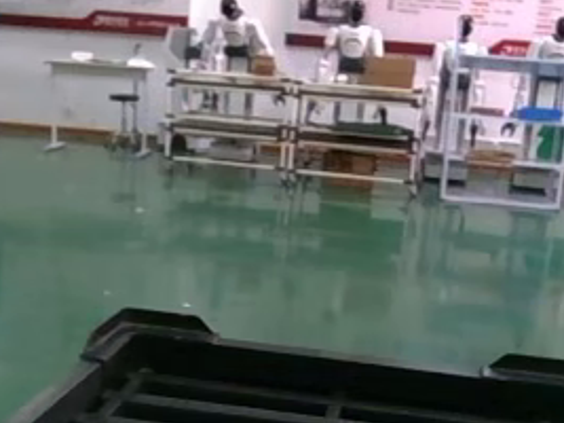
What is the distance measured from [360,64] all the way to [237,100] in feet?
3.16

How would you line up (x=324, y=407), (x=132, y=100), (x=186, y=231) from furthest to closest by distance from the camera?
1. (x=132, y=100)
2. (x=186, y=231)
3. (x=324, y=407)

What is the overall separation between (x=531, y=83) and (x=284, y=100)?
1.78 metres

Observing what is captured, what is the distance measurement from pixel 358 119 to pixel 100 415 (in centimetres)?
573.9

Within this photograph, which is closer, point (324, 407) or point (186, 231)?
point (324, 407)

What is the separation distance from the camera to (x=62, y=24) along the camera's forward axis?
683.8 centimetres

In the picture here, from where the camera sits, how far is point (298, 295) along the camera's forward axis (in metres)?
3.69

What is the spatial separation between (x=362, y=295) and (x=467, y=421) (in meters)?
3.23

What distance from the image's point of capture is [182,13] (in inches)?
264.45

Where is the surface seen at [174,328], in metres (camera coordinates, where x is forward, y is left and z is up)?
(0.595, 0.078, -0.085)

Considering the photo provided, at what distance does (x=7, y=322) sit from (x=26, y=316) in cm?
8.7

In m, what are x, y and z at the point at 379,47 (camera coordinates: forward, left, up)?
(6.346, -0.724, 1.204)

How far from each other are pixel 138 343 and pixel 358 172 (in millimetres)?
5766

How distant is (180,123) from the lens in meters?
6.37

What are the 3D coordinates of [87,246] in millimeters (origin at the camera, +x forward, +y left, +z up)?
(4205, 981, -182)

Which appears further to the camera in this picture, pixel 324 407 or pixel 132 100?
pixel 132 100

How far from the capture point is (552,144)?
604.2 cm

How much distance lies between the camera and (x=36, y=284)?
3.57 metres

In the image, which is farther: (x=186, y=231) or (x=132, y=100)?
(x=132, y=100)

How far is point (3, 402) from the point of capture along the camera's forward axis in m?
2.44

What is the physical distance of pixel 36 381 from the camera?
260.4cm

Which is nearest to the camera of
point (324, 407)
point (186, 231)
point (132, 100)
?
point (324, 407)

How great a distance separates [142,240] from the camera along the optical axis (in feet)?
14.47
